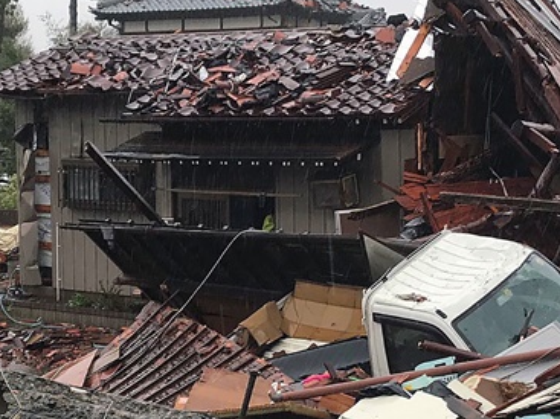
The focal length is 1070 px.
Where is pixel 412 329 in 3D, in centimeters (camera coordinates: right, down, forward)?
(100, 92, 812)

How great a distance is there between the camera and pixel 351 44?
1587 centimetres

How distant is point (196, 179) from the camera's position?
51.1ft

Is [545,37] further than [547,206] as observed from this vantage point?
Yes

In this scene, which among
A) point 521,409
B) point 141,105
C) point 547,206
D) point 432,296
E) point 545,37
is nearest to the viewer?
point 521,409

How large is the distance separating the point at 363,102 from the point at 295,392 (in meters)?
6.68

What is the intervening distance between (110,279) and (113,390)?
25.5 feet

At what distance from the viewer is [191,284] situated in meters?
12.4

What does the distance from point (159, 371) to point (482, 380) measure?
393cm

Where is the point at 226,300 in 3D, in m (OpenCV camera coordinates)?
(-0.61, 1.05, 12.18)

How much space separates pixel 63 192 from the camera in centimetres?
1722

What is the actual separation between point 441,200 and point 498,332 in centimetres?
372

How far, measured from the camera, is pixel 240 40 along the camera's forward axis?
57.2ft

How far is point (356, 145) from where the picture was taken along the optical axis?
13.9 meters

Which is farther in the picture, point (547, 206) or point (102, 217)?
point (102, 217)

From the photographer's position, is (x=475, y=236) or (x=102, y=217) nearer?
(x=475, y=236)

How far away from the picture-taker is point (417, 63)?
43.9 ft

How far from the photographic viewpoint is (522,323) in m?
7.92

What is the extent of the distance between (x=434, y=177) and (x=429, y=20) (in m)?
1.84

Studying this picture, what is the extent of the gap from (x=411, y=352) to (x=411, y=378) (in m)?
0.93

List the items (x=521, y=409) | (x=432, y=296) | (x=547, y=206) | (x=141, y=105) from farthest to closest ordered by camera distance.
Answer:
1. (x=141, y=105)
2. (x=547, y=206)
3. (x=432, y=296)
4. (x=521, y=409)

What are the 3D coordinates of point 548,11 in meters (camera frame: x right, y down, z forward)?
(3.40, -2.50, 13.97)

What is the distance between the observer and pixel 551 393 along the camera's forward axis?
5.90 m
